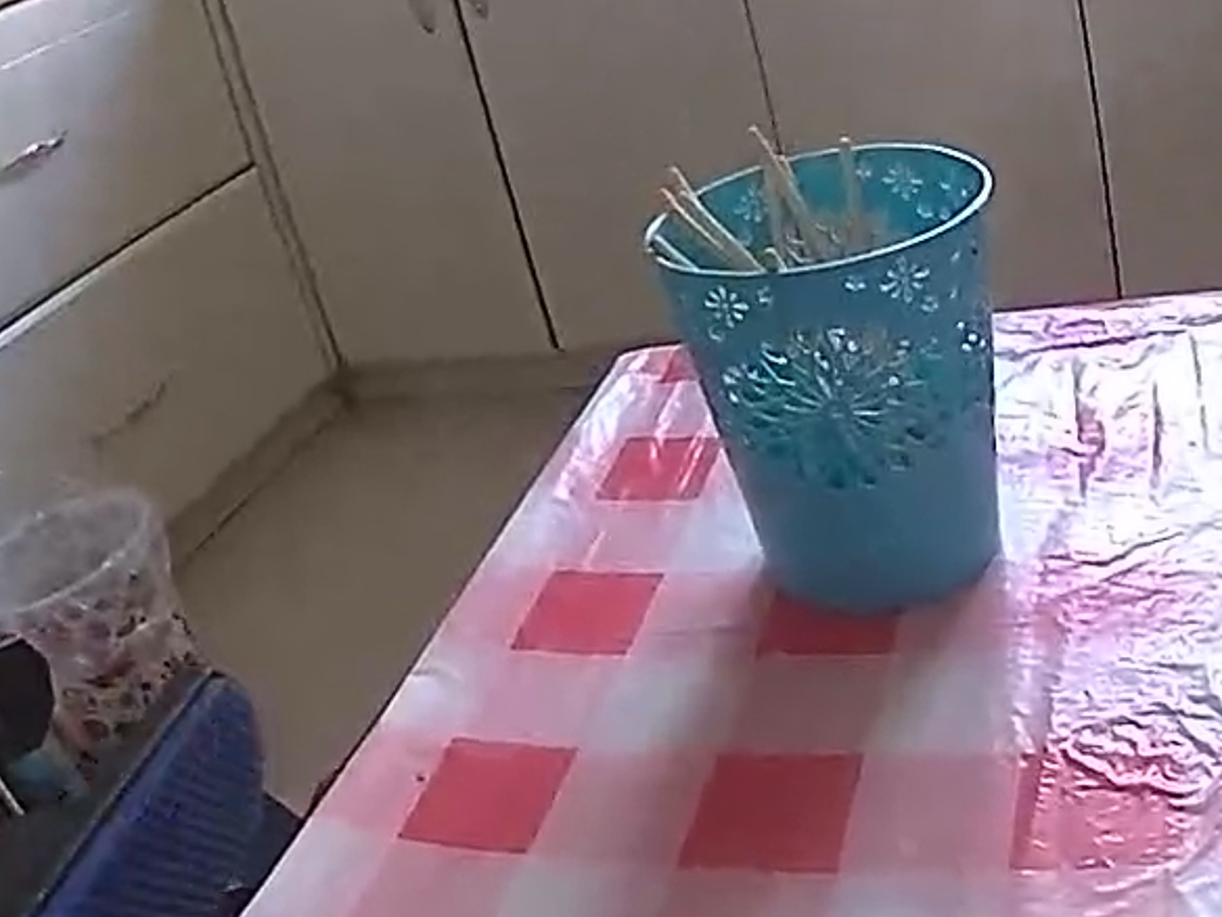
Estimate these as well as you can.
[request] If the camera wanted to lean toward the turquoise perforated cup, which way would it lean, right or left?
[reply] right
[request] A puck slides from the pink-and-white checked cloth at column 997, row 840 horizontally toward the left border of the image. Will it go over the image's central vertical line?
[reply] yes
